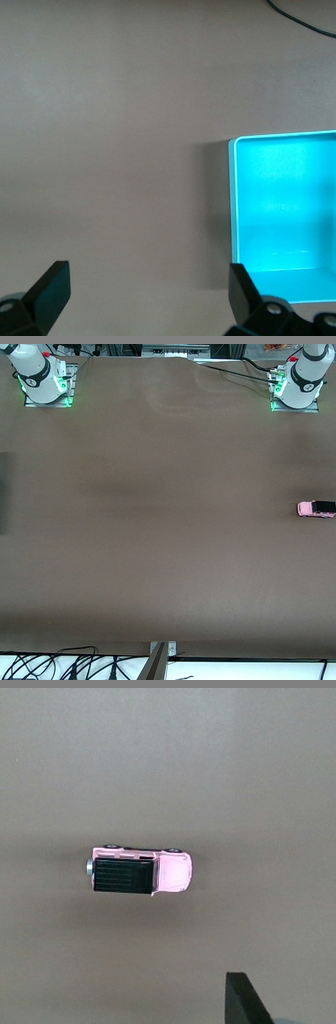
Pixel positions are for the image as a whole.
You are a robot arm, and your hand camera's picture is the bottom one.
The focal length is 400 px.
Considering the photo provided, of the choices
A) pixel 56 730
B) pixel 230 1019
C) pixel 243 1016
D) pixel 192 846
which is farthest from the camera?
pixel 192 846

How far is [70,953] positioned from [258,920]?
0.853 feet

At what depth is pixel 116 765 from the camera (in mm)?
490

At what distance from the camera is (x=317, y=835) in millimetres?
532

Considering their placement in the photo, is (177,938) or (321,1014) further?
(321,1014)

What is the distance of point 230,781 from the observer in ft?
1.662

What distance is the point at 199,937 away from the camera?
552 mm

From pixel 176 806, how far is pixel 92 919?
0.617ft

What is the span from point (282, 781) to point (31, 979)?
42.9cm

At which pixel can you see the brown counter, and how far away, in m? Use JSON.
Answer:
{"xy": [131, 702], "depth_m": 0.474}

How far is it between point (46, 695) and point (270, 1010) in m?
0.519

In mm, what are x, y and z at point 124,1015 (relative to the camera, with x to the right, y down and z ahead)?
(-63, 224, 571)

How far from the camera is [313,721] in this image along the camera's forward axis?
0.497 metres

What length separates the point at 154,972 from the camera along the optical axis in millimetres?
559

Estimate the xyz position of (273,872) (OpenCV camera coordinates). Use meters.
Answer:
(0.138, 0.020, 0.539)

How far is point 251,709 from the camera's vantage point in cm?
48.8

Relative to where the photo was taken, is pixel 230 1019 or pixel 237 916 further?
pixel 237 916

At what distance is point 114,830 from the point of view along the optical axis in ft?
1.671
